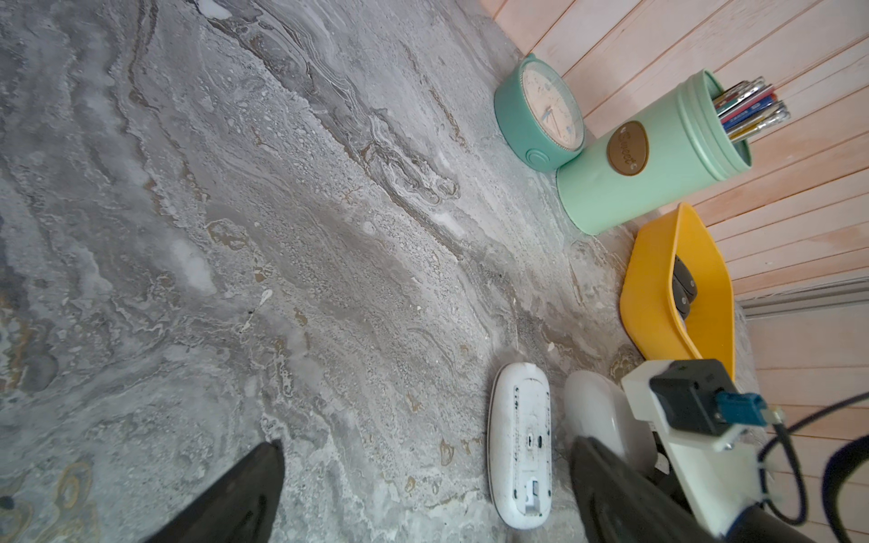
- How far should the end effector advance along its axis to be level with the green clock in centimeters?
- About 31.0cm.
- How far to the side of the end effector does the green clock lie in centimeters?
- 12.3cm to the right.
